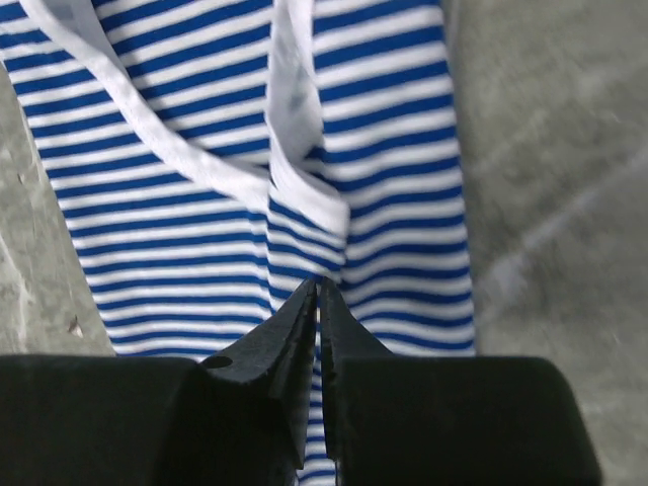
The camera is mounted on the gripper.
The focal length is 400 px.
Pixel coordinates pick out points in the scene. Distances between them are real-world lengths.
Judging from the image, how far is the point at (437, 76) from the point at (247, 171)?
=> 0.078 m
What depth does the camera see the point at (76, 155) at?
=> 0.181 m
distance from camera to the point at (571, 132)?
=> 0.122 m
